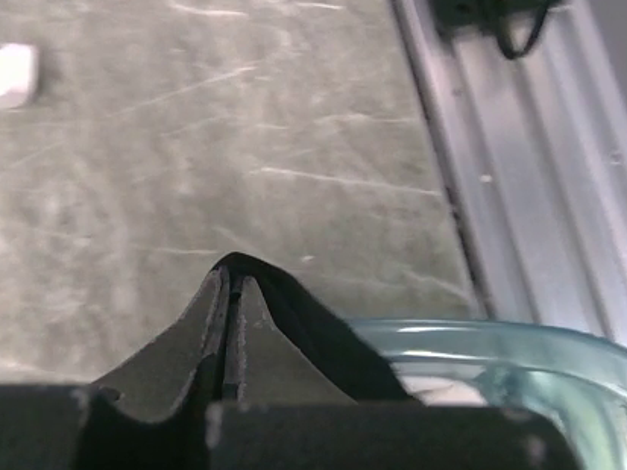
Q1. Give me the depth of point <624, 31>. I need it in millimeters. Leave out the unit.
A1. 316

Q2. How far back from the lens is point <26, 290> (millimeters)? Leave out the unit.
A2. 320

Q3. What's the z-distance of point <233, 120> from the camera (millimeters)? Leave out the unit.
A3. 327

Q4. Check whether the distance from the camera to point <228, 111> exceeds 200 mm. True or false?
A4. true

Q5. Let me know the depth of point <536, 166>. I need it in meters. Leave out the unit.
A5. 0.309

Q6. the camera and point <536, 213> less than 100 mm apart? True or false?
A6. false

